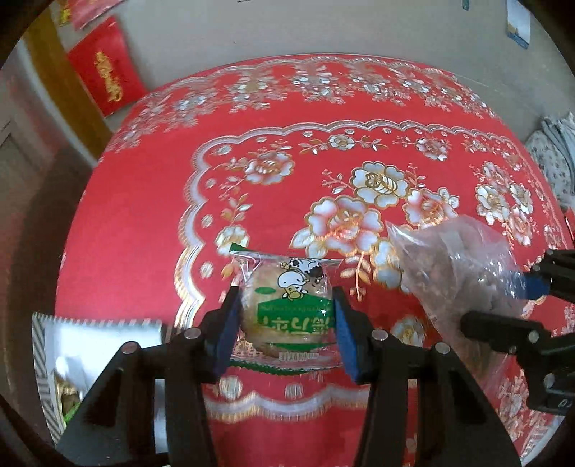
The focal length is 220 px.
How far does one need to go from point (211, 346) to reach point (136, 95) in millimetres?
592

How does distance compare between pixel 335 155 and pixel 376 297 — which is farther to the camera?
pixel 335 155

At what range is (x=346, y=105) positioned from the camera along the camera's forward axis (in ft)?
0.83

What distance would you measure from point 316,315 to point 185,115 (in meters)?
0.33

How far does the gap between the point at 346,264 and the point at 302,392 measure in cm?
9.8

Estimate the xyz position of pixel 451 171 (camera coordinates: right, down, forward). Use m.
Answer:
(0.193, -0.076, 0.194)

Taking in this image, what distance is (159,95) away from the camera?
34.5 centimetres

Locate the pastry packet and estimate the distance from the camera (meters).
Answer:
(288, 309), 0.100 meters

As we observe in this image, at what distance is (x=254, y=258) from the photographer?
4.53 inches

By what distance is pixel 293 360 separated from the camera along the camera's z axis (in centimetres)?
9.3

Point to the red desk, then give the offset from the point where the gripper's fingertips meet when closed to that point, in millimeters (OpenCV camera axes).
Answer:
(144, 252), offset (-131, -21, 47)

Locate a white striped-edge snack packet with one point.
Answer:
(72, 345)

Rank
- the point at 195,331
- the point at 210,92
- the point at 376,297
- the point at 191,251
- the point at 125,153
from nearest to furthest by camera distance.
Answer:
the point at 195,331 → the point at 376,297 → the point at 191,251 → the point at 125,153 → the point at 210,92

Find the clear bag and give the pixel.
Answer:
(463, 273)

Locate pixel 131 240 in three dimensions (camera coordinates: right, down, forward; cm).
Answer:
(-15.5, 0.3, 18.5)

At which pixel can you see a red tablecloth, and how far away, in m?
(144, 222), 0.192 m

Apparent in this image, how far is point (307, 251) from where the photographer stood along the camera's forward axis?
166mm

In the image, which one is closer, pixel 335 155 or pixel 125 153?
pixel 335 155

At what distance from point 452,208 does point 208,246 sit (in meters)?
0.23

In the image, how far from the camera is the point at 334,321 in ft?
0.33

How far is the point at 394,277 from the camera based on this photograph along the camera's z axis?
151 mm

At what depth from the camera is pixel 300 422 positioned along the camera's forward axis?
0.362ft
